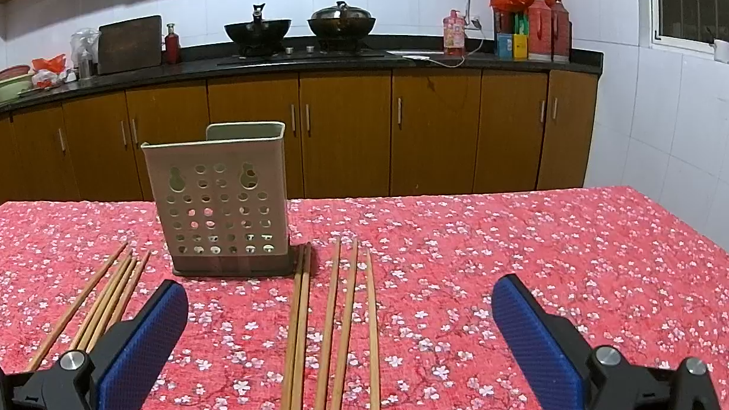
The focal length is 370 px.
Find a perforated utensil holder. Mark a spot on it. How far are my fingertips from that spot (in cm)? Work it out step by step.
Where the fingertips would meet: at (343, 276), depth ≈ 12.9 cm
Perforated utensil holder: at (221, 187), depth ≈ 32.3 cm
Forward = object depth - fingertip depth = 32.3 - 12.9 = 19.4 cm
Right of the fingertips ≈ -11.0 cm
Down from the fingertips ≈ -2.5 cm
Total distance = √(forward² + right² + down²) = √(19.4² + (-11.0)² + (-2.5)²) = 22.4 cm
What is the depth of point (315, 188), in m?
1.614
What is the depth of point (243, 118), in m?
1.466
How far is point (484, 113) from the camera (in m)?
1.565
